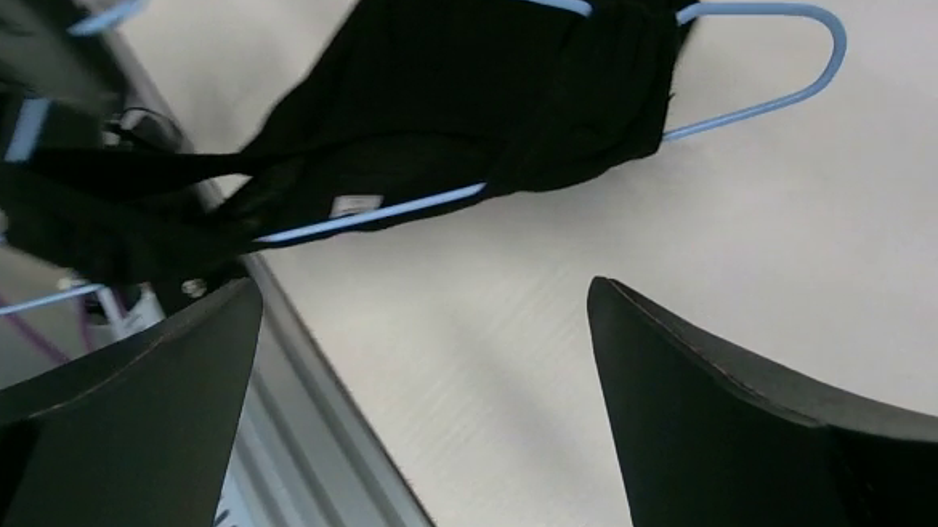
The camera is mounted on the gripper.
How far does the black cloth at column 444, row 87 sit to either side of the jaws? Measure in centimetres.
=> 1.2 centimetres right
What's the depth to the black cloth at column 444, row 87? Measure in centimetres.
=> 38.3 centimetres
